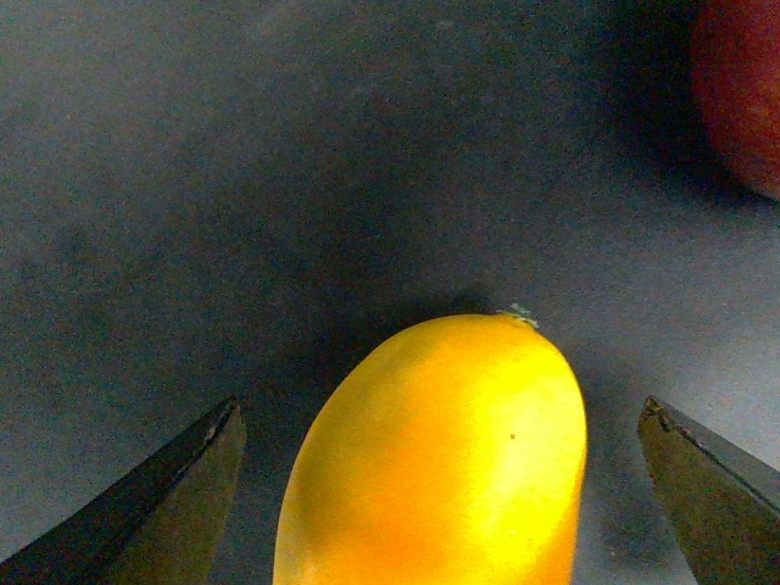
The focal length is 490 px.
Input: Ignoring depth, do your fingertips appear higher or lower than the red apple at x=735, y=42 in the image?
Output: The fingertips are lower in the image.
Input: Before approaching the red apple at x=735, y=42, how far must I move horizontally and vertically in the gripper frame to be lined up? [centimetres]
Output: It's 5.4 centimetres to the right and 6.6 centimetres up in the gripper's frame.
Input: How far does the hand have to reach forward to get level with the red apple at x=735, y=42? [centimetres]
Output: 2.3 centimetres in the pointing direction.
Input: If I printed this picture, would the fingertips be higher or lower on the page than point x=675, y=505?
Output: In the picture, the fingertips appear higher than point x=675, y=505.
